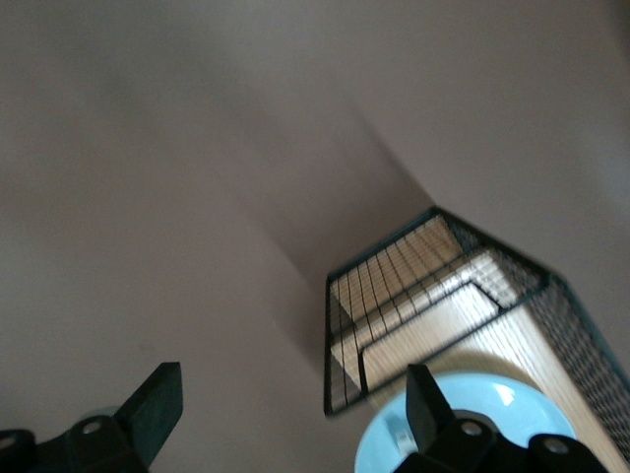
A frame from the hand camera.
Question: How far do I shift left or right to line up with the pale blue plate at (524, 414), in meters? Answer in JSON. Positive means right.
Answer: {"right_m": 0.185}

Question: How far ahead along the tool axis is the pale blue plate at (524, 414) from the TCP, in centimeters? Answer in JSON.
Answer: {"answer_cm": 15.0}

